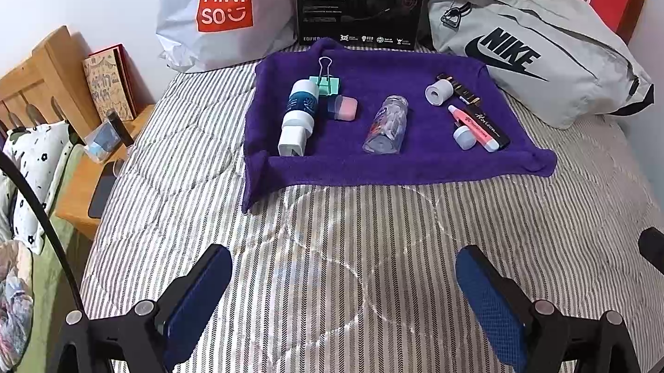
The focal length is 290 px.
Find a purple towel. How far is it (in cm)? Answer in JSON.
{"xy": [430, 156], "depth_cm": 28.3}
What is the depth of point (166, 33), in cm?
37.7
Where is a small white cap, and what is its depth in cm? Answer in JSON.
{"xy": [466, 139], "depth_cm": 32.1}
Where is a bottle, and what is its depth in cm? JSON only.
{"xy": [385, 135], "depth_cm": 30.1}
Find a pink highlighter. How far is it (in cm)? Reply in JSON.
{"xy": [460, 116], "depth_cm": 35.5}
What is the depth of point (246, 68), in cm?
44.2
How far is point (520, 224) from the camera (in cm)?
27.4
